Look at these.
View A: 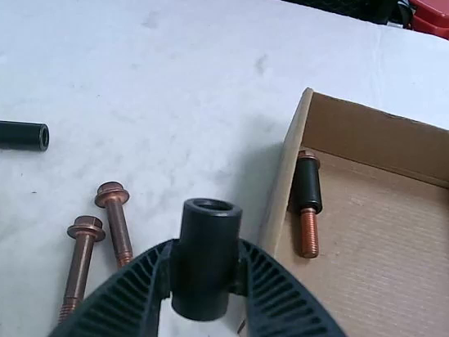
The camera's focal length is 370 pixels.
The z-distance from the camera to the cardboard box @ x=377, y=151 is 26.0 cm.
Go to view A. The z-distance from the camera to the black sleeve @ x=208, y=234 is 11.8 cm.
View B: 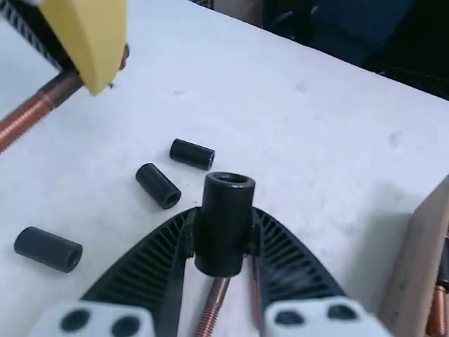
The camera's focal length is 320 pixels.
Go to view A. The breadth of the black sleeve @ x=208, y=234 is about 2.3 cm.
